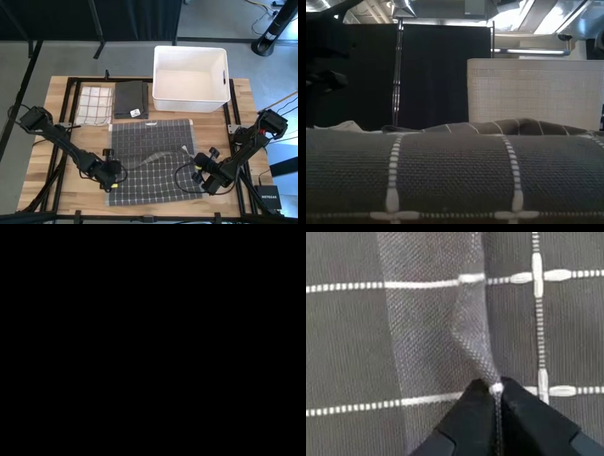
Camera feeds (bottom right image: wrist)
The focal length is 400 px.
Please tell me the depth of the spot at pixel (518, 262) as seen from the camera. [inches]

Around 4.5in

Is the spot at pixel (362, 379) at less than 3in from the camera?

No

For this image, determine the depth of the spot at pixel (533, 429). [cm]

Around 7.4cm

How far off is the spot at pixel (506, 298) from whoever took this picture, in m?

Around 0.115m

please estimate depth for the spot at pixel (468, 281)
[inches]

Around 4.5in

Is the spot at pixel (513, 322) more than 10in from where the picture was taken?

No

